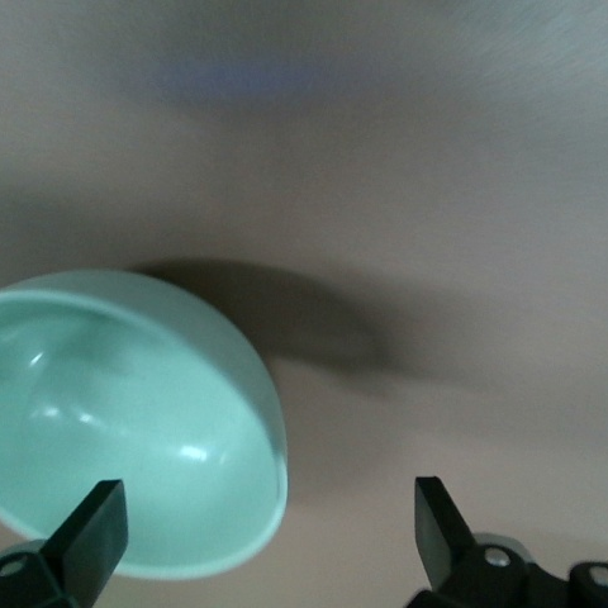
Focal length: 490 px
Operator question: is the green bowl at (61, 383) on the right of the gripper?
No.
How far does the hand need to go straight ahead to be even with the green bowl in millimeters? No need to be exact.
55mm.
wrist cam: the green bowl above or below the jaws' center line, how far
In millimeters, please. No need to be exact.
Up by 19mm.
